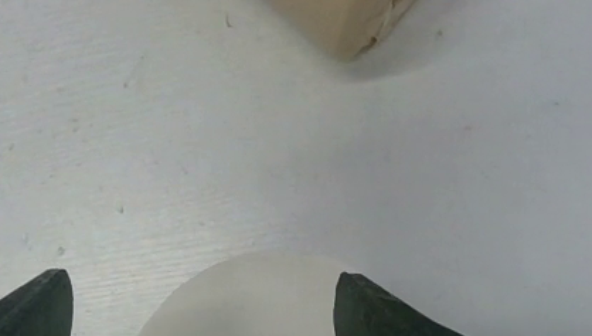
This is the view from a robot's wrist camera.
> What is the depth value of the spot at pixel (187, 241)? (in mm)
309
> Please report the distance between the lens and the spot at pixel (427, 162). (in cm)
32.3
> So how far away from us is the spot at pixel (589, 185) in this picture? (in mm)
322
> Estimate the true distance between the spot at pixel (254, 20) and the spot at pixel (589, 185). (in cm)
19.0
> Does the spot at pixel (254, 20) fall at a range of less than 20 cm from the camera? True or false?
False.
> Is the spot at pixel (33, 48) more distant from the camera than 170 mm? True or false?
True.
